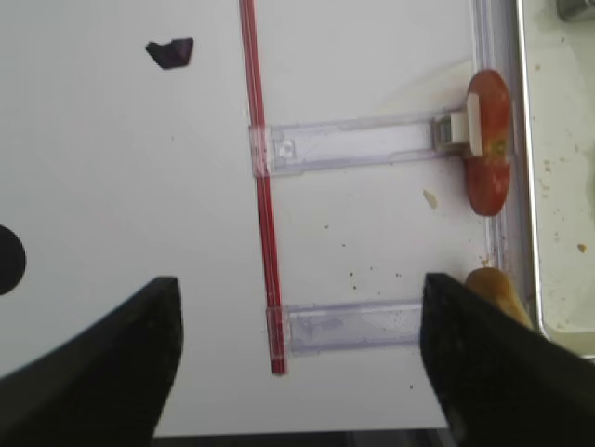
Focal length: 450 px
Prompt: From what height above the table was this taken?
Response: 34.1 centimetres

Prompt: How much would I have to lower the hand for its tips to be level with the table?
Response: 22.2 centimetres

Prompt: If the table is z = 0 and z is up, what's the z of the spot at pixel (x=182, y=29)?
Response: 0.0 centimetres

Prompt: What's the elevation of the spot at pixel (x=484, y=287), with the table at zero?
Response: 6.0 centimetres

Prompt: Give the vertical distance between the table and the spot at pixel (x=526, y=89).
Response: 1.8 centimetres

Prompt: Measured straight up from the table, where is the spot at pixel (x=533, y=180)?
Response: 1.7 centimetres

